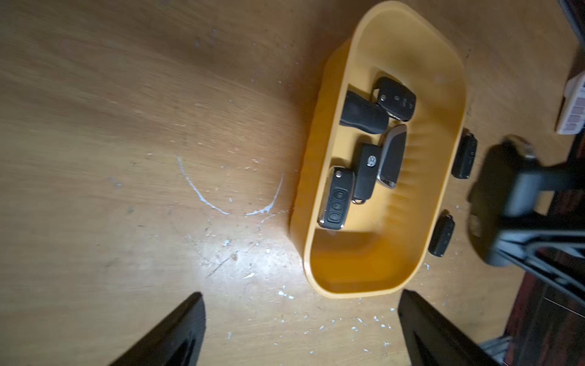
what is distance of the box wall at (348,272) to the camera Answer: Approximately 23.9 cm.
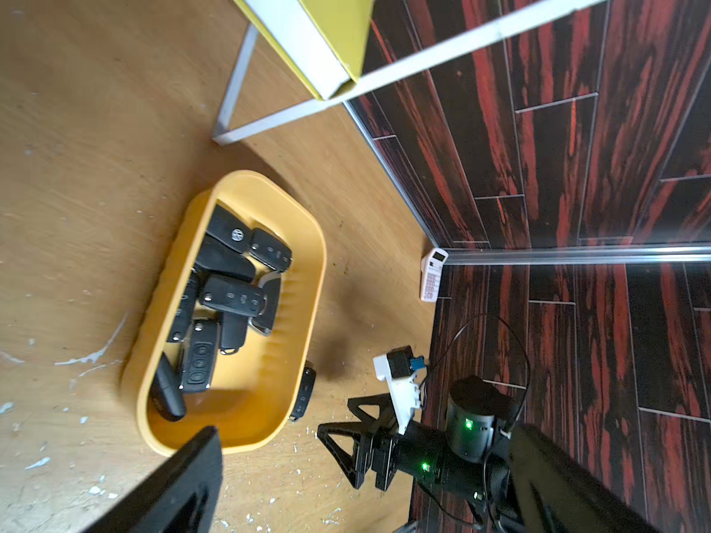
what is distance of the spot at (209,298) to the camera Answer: Approximately 30.7 cm.
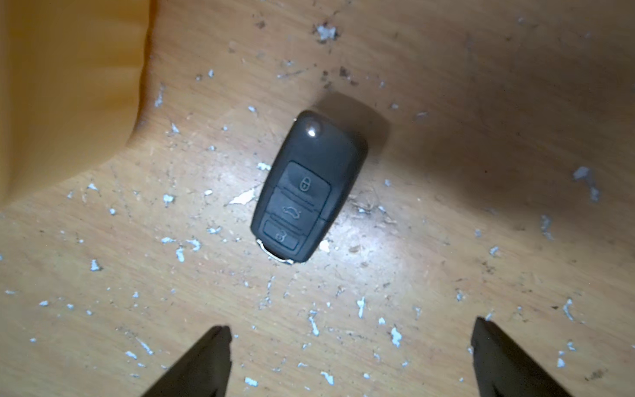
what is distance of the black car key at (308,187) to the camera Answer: Approximately 11.8 cm.
